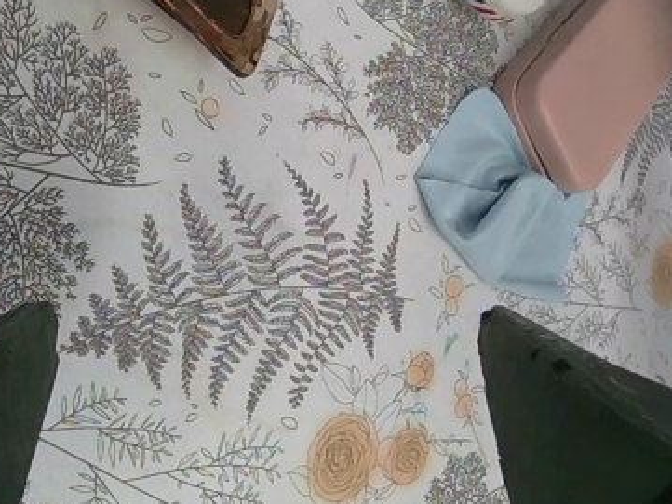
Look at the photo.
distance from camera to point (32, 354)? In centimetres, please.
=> Its depth is about 13.0 centimetres.
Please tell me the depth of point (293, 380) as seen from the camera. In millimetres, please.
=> Roughly 295 millimetres.
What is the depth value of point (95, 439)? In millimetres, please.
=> It's roughly 241 millimetres from the lens.
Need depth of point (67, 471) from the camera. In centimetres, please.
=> Its depth is about 23.5 centimetres.
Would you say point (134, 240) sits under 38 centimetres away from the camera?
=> yes
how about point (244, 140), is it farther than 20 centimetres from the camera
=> yes
